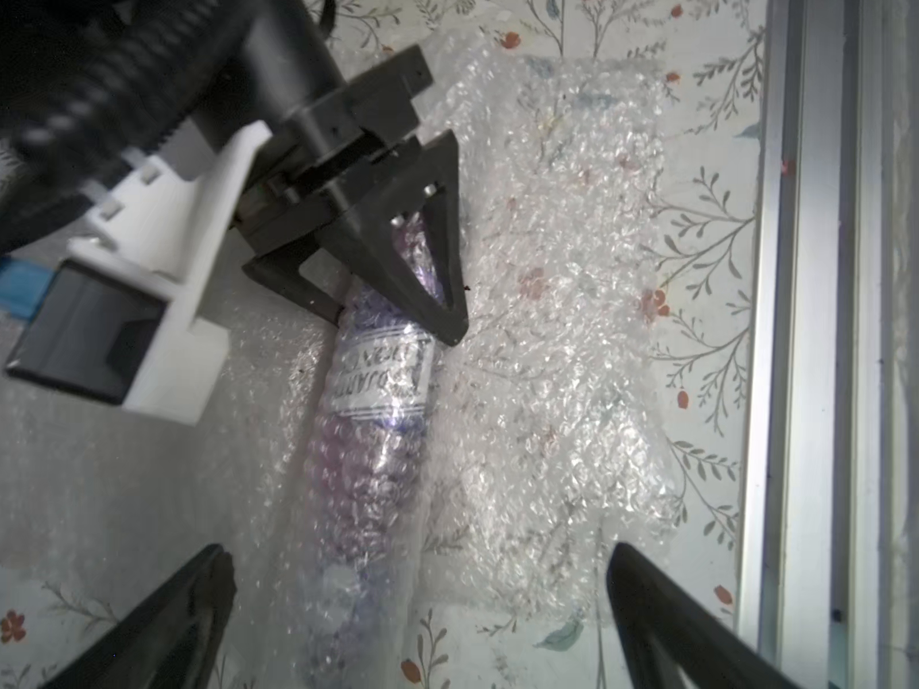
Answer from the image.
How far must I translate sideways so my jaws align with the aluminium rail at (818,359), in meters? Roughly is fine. Just about 0.21 meters right.
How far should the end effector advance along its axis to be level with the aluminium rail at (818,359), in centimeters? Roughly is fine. 11 centimeters forward.
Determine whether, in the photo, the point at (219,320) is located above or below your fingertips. In the photo, the point at (219,320) is above the fingertips.
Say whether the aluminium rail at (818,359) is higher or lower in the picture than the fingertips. The aluminium rail at (818,359) is higher in the picture.
